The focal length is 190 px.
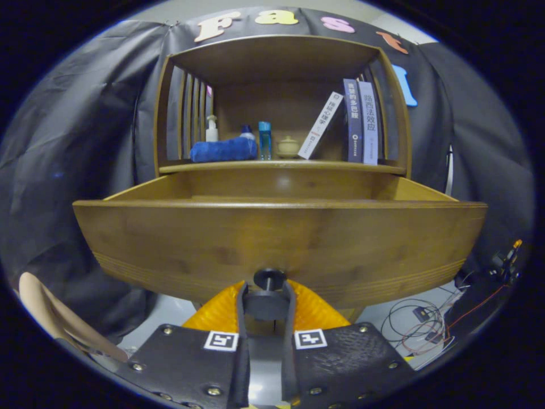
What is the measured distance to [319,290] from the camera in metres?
0.152

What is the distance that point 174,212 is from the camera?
0.135 meters

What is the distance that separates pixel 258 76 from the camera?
50.7 cm

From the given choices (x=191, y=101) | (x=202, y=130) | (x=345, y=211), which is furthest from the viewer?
(x=202, y=130)

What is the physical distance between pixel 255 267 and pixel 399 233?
12.8 cm

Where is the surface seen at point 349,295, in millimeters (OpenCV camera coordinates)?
(79, 104, 155)

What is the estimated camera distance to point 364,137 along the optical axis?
363 millimetres

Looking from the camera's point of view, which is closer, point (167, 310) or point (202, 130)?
point (202, 130)

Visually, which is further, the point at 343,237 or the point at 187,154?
the point at 187,154

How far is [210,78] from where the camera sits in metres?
0.487

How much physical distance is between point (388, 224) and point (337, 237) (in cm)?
4.6

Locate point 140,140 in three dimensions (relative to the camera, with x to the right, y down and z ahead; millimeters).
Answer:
(-558, -322, 602)

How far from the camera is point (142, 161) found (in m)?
0.627

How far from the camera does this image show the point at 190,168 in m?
0.354

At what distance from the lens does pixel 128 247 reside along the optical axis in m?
0.154

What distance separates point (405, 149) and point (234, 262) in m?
0.375

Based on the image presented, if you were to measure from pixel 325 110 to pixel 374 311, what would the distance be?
101.1 centimetres
